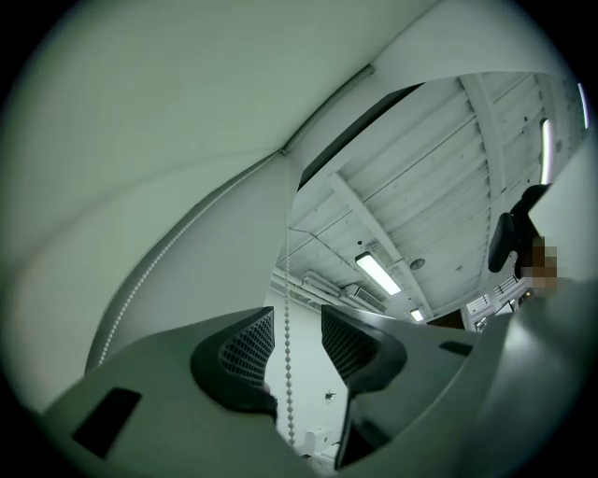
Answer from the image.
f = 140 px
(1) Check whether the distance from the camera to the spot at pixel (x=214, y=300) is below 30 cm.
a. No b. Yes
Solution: b. Yes
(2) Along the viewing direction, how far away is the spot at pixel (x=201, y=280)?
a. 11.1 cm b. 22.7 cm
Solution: b. 22.7 cm
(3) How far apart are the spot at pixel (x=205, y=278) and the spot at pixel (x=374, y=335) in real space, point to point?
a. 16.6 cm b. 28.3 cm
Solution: b. 28.3 cm
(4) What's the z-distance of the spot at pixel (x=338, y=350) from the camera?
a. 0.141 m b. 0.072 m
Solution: b. 0.072 m
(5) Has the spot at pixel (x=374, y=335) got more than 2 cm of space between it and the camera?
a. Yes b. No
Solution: a. Yes
